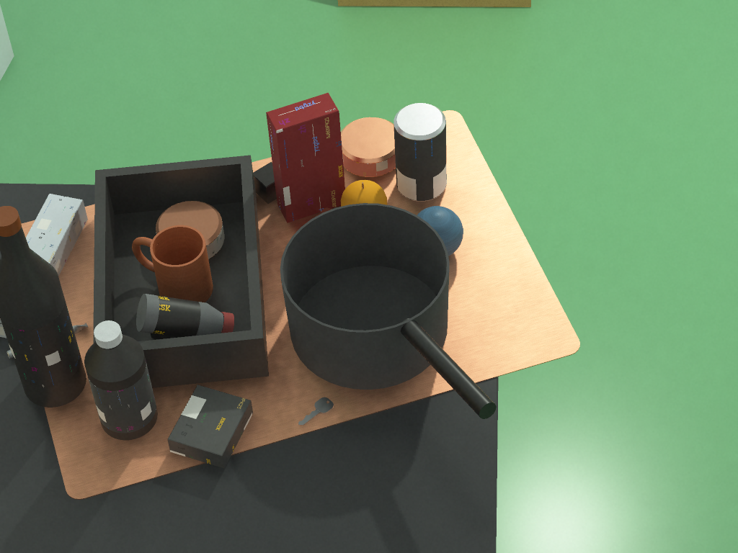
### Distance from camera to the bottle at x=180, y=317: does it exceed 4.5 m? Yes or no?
no

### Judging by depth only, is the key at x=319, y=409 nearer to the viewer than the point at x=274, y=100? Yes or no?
yes

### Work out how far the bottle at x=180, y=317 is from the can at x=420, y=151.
0.38 m

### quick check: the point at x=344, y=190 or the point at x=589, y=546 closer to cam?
the point at x=344, y=190

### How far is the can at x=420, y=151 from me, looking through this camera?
2.19 m

